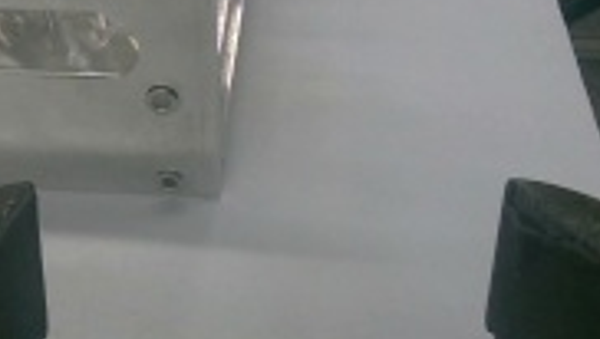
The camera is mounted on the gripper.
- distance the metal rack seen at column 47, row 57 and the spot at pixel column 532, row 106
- 6.1 inches
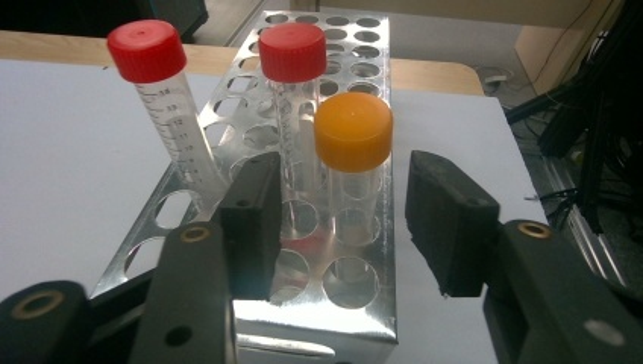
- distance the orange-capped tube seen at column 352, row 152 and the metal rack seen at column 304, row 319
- 2.2 inches
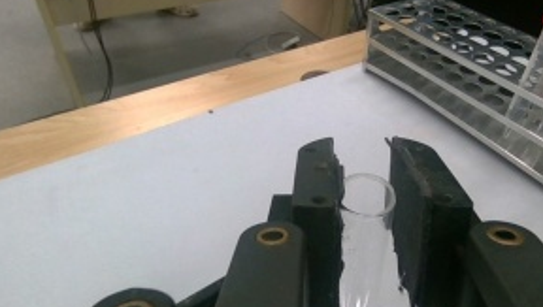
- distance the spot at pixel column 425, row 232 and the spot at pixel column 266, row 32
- 87.8 inches
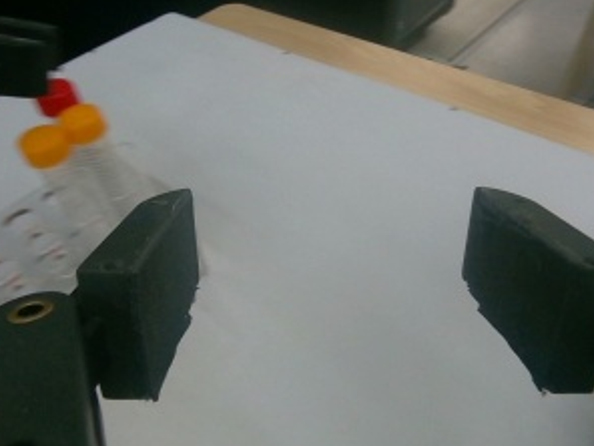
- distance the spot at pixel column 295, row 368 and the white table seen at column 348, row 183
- 6.1 inches
